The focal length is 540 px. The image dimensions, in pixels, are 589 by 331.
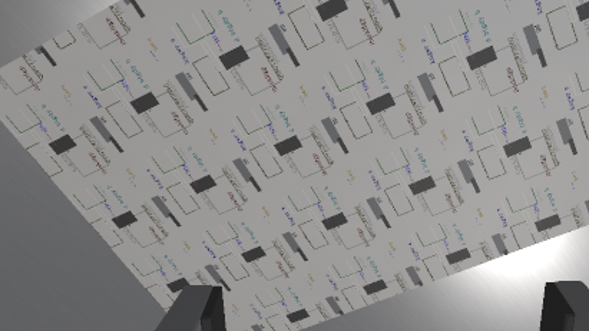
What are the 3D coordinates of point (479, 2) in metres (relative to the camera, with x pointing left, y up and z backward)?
(-0.081, 0.072, -0.229)

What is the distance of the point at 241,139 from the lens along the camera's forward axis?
274 millimetres

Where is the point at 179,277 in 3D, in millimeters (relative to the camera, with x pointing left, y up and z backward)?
(66, -65, -322)

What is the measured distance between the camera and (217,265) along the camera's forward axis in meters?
0.32

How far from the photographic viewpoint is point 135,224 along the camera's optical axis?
30.6 cm

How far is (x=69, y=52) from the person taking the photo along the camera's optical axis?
0.26 m

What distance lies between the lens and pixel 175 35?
0.824 feet

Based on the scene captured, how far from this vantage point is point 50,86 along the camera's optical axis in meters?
0.27

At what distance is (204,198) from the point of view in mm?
294

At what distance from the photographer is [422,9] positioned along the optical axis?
0.766 ft

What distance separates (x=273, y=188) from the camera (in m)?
0.29

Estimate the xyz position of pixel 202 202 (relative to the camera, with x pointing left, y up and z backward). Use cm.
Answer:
(4.9, -2.0, -29.5)
